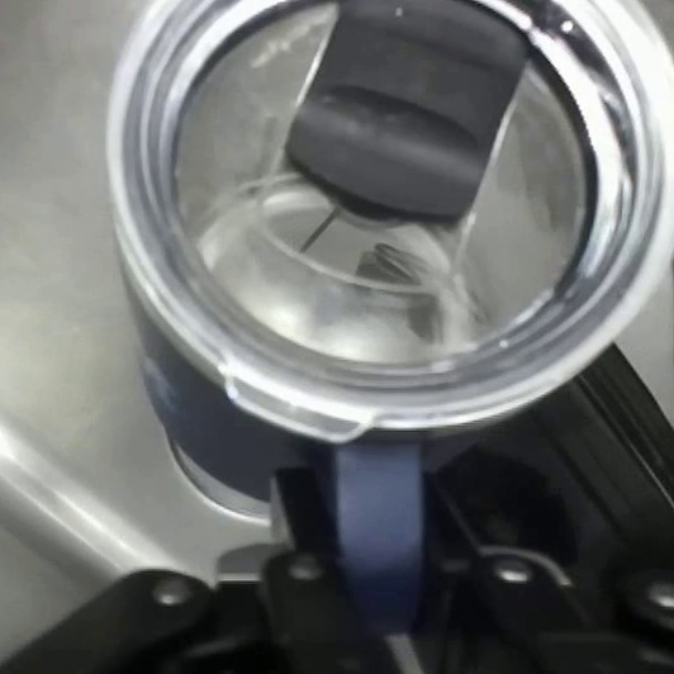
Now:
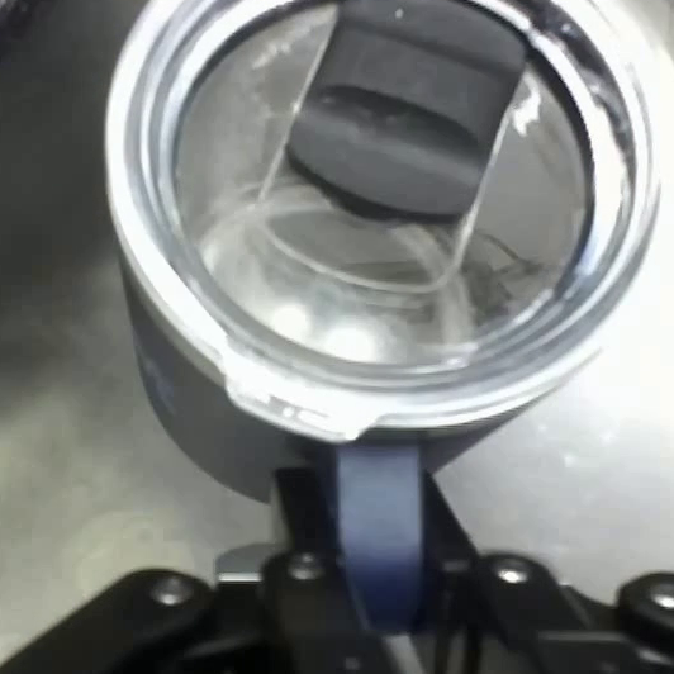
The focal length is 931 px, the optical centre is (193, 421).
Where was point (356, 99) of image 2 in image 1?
moved
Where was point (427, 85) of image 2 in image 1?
moved
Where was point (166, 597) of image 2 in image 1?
on the gripper
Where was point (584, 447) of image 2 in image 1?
hidden
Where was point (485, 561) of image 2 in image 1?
on the gripper
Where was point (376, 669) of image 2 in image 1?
on the gripper
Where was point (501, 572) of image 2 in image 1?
on the gripper
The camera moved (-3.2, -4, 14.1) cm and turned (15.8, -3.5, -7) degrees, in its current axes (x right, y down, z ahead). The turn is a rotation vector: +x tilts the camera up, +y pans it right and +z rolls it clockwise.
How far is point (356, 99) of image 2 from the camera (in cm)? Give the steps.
Same point in image 1: it moved, so can't triangulate
Depth ≈ 14.8 cm
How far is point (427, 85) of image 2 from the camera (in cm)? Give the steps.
Same point in image 1: it moved, so can't triangulate
Depth ≈ 14.7 cm
